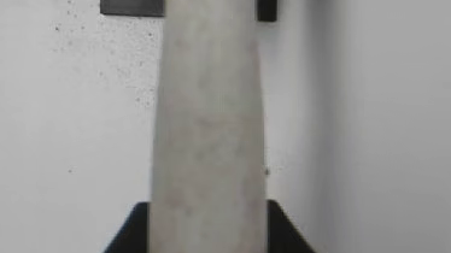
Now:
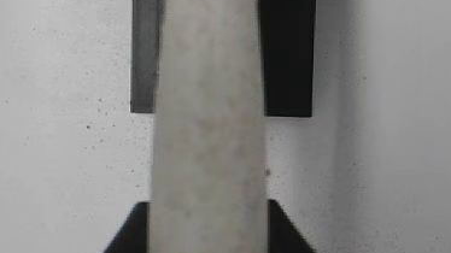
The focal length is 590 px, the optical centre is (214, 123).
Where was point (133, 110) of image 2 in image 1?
[102, 12]
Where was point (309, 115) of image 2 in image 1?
[273, 20]
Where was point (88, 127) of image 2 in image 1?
[57, 28]
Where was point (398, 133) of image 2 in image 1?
[360, 39]
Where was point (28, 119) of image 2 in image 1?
out of view
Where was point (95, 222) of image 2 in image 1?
[63, 124]
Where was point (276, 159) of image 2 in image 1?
hidden
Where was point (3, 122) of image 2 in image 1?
out of view
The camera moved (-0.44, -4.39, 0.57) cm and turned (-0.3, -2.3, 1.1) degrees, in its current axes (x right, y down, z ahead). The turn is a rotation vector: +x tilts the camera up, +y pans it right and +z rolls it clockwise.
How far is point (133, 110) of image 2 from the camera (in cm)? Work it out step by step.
Same point in image 1: (102, 12)
Lens distortion: small
Corrected for the turn = (102, 12) rotated by (0.3, 2.3, -1.1) degrees = (124, 12)
Disparity in y = 12 - 110 = -98 px
Pixels from centre = 12 - 123 = -111 px
Depth = (focal length · move down - pixels from centre · move ahead) / disparity = (590 · (-4.39) - (-111) · 0.57) / (-98) = (-2590.1 - (-63.27)) / (-98) = -2526.83 / (-98) = 25.8 cm
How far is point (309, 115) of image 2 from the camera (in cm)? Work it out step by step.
Same point in image 1: (273, 20)
Lens distortion: small
Corrected for the turn = (273, 20) rotated by (0.3, 2.3, -1.1) degrees = (295, 15)
Disparity in y = 15 - 115 = -100 px
Pixels from centre = 15 - 123 = -108 px
Depth = (focal length · move down - pixels from centre · move ahead) / disparity = (590 · (-4.39) - (-108) · 0.57) / (-100) = (-2590.1 - (-61.56)) / (-100) = -2528.54 / (-100) = 25.3 cm
